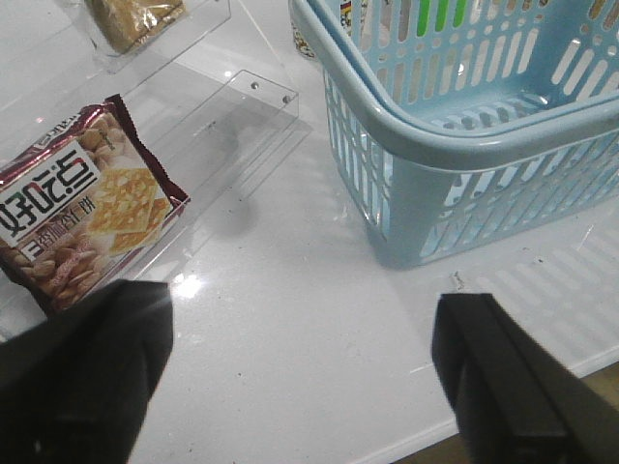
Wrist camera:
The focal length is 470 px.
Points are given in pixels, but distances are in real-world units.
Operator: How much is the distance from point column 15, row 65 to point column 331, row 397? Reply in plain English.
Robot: About 55.5 centimetres, straight-line.
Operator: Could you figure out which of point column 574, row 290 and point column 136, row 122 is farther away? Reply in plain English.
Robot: Point column 136, row 122 is farther.
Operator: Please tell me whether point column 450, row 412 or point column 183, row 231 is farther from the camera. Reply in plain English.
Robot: Point column 183, row 231 is the farther one.
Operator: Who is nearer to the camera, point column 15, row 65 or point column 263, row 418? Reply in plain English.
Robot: Going with point column 263, row 418.
